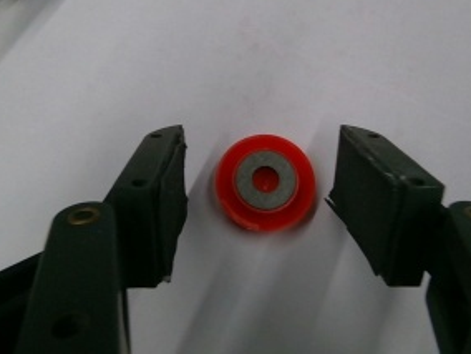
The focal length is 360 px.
### Exceeds 1 cm in width: the small round red plastic wheel? (Y/N)
Y

### Estimate depth: the small round red plastic wheel. No need to be exact.
11 cm

